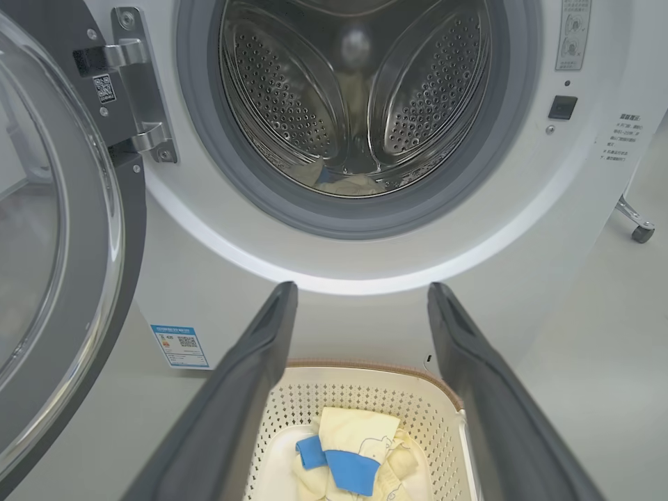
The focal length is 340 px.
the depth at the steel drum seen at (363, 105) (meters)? 0.342 meters.
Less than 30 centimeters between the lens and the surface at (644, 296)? Nope.
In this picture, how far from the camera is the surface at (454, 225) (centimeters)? 38.4 centimeters.
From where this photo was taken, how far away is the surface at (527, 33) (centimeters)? 25.9 centimeters.
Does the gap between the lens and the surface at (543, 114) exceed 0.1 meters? Yep.
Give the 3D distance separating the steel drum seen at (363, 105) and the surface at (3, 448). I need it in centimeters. 36.0 centimeters.
